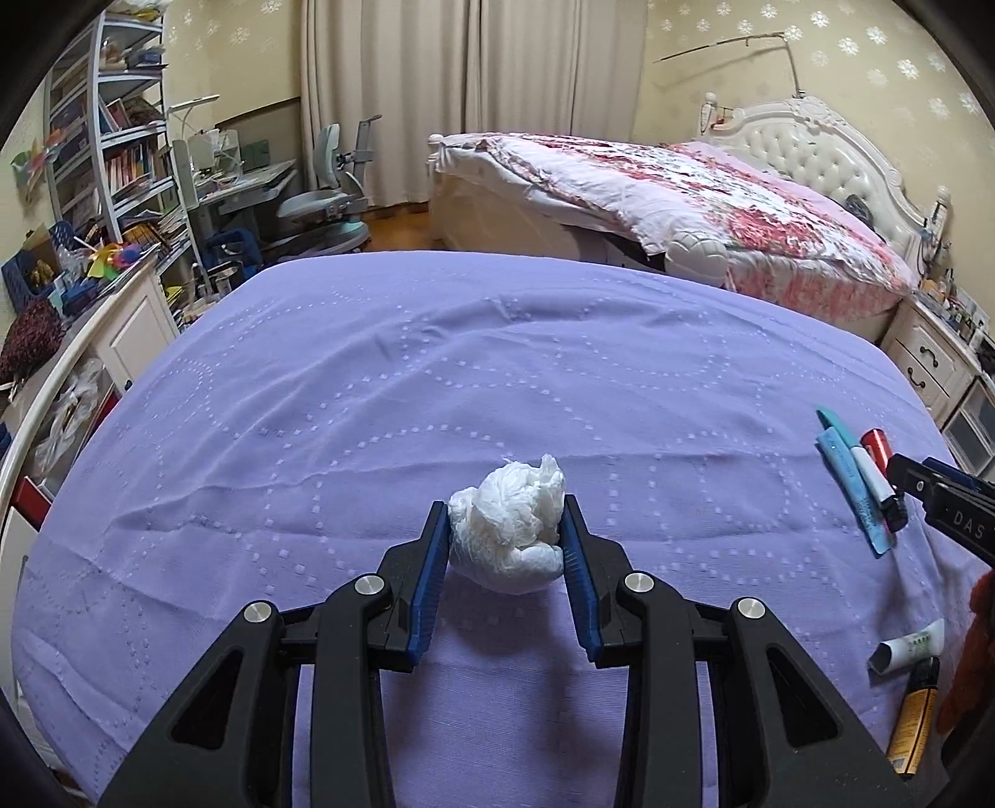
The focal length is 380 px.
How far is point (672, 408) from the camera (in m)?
0.202
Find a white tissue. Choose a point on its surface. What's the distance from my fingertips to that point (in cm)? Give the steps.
Where the fingertips would meet: pixel (502, 517), depth ≈ 13.1 cm
White tissue: pixel (505, 523), depth ≈ 9.7 cm
Ahead = object depth − fingertip depth = 9.7 − 13.1 = -3.4 cm
Right of the fingertips ≈ 0.1 cm
Down from the fingertips ≈ -0.7 cm
Straight-line distance = √(ahead² + right² + down²) = √((-3.4)² + 0.1² + (-0.7)²) = 3.5 cm
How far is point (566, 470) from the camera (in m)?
0.170
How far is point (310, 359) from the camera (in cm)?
21.9
